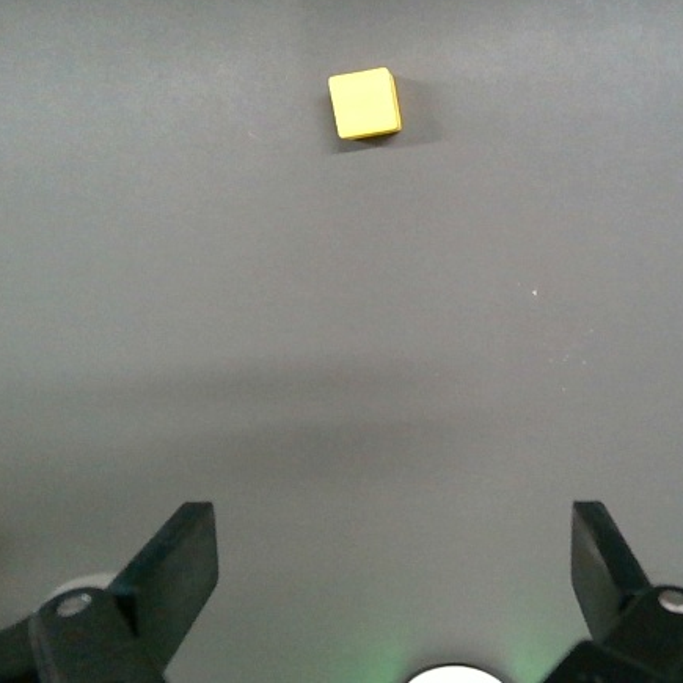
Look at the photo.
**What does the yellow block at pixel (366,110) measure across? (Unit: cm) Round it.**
5

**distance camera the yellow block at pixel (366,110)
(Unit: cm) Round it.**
50

